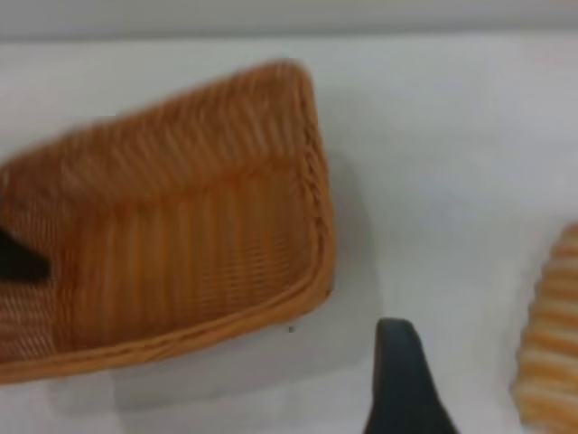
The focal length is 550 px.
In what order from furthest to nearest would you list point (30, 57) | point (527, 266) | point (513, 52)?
point (30, 57)
point (513, 52)
point (527, 266)

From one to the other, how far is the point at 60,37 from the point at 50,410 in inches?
16.60

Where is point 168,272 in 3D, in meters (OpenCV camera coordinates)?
(-0.093, 0.041, 0.442)

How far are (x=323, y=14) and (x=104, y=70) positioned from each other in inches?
9.79

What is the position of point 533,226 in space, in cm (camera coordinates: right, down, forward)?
(18.2, 0.4, 40.4)

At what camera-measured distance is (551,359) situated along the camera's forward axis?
315 millimetres

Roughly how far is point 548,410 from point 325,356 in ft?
0.501

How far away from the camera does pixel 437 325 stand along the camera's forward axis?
1.283ft

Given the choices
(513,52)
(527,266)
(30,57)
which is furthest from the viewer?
(30,57)

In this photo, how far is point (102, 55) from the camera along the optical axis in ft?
2.027

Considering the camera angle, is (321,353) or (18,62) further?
(18,62)

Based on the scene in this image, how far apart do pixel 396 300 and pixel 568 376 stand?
13.0 centimetres

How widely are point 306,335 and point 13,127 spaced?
0.434m

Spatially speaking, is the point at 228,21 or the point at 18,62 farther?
the point at 18,62

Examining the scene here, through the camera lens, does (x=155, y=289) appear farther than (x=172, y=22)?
No

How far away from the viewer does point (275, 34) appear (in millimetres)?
560

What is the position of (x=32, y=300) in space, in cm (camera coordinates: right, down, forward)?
(-19.8, 6.2, 43.8)

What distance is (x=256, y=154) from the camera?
17.49 inches

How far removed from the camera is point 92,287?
45.7 cm

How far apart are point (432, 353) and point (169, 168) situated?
0.824 feet

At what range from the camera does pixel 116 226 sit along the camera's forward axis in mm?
483

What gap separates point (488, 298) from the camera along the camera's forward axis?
1.277 ft

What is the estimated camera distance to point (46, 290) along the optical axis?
1.487 feet
